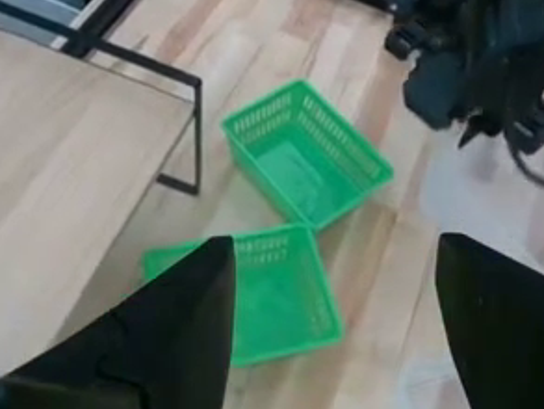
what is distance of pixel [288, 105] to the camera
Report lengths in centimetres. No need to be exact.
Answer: 66cm.
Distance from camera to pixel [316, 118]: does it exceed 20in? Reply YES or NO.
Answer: YES.
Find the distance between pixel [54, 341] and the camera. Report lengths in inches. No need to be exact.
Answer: 15in.
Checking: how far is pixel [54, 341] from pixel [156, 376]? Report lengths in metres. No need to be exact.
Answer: 0.36m.
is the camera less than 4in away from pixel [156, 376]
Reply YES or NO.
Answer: YES.
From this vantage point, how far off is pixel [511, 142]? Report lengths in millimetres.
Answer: 520mm.
